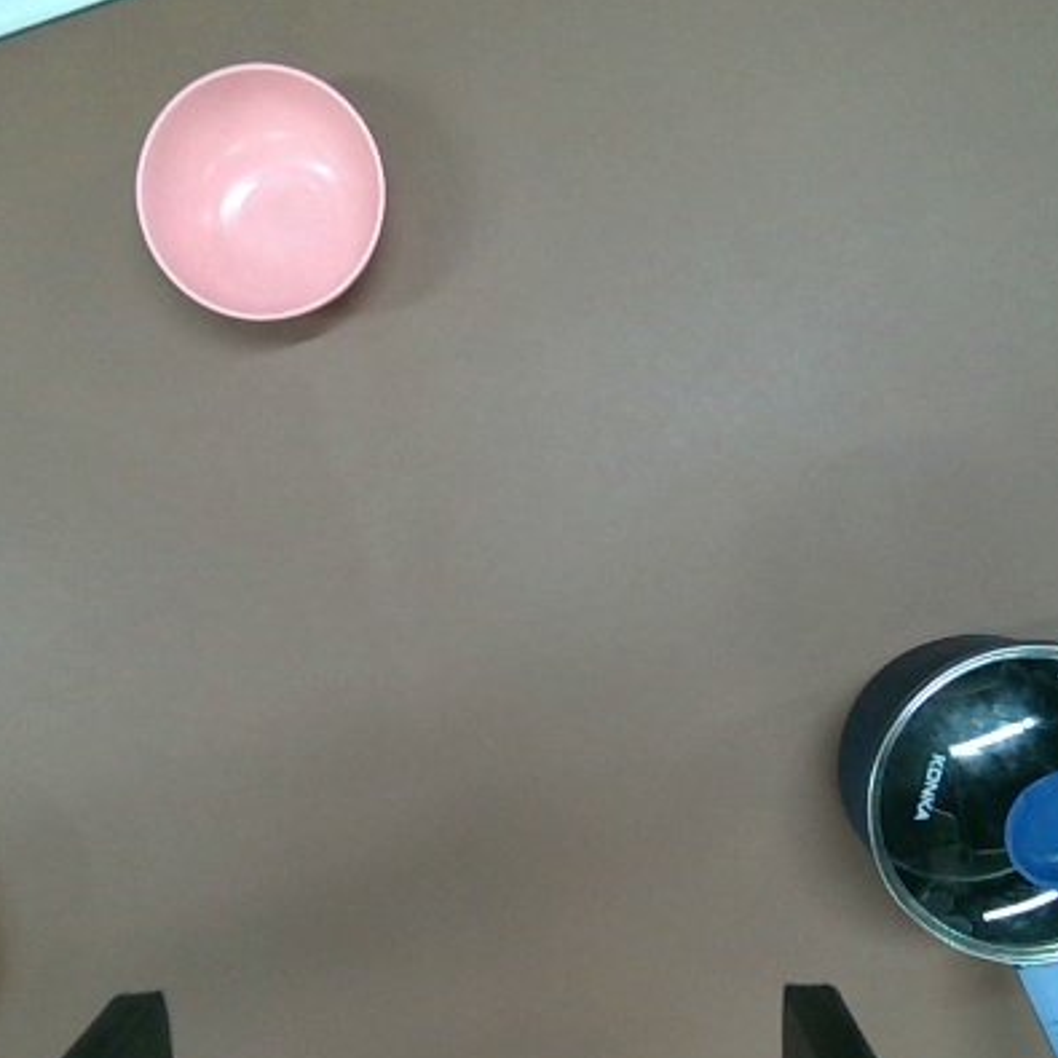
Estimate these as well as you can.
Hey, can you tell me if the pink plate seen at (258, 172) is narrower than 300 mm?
Yep.

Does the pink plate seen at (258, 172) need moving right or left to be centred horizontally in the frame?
Right.

